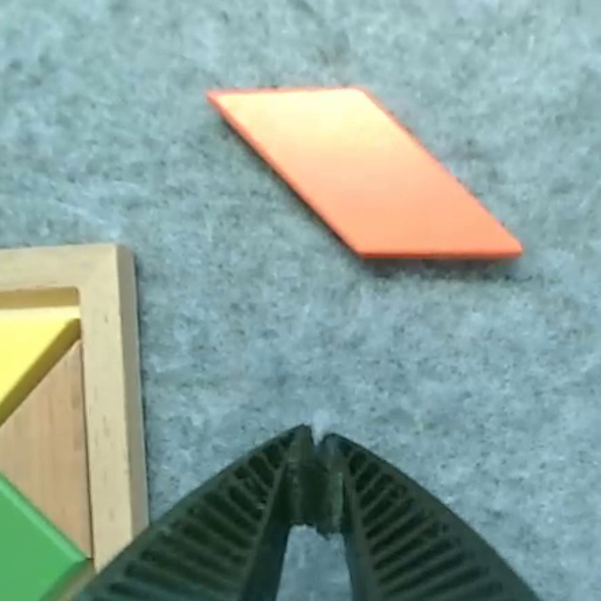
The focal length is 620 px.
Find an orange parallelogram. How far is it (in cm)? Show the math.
Position in the image: (363, 170)
Edges: (320, 218), (407, 130)
Size in the image = √((407 - 320)² + (218 - 130)²) = 124 px
Real size ≈ 2.6 cm
Distance from the camera = focal length × real size / size in the image = 620 × 2.6 / 124 = 13.0 cm
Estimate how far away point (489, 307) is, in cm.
13.8
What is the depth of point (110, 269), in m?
0.136
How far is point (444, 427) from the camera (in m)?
0.139
